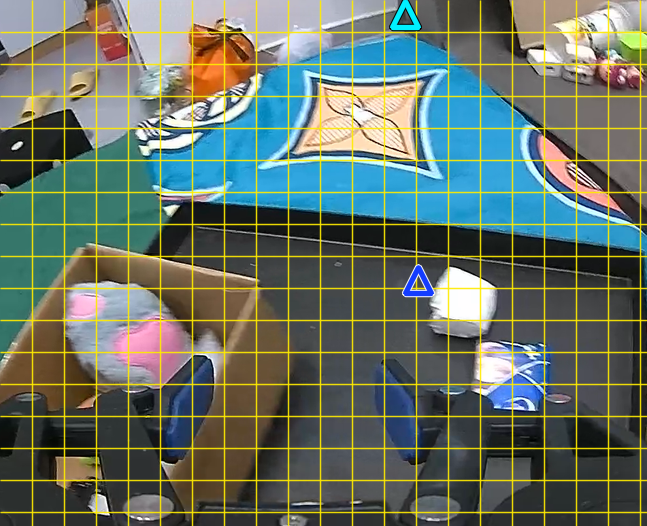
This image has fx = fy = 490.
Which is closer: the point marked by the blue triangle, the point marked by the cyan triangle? The point marked by the blue triangle is closer.
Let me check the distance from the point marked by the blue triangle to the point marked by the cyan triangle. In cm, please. Best guess: 154.4 centimeters.
